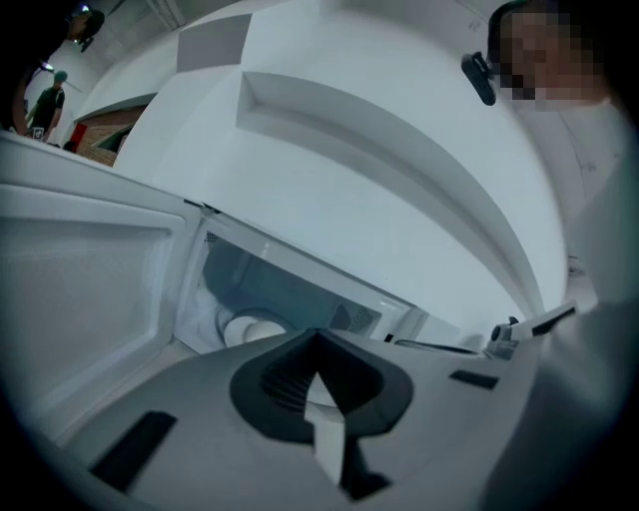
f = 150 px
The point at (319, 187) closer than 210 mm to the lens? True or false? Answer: false
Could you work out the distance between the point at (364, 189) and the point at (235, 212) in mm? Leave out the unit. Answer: 450
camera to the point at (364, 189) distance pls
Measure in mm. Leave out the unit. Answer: 483
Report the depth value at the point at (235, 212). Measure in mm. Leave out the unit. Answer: 462
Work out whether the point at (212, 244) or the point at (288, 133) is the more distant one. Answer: point at (288, 133)
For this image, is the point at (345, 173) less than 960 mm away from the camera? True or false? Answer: true
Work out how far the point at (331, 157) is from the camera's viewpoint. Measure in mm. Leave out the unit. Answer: 472
